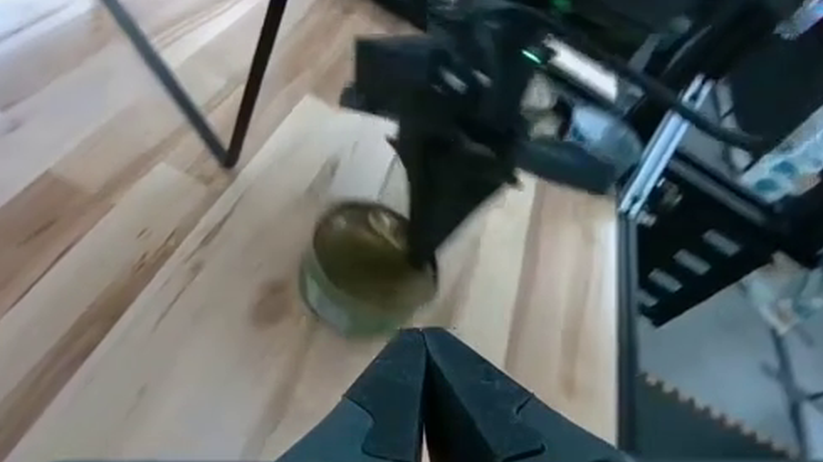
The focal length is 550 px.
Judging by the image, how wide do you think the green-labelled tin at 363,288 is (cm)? Around 7.9 cm, I'd say.
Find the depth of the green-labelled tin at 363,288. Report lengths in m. Close to 0.319 m.
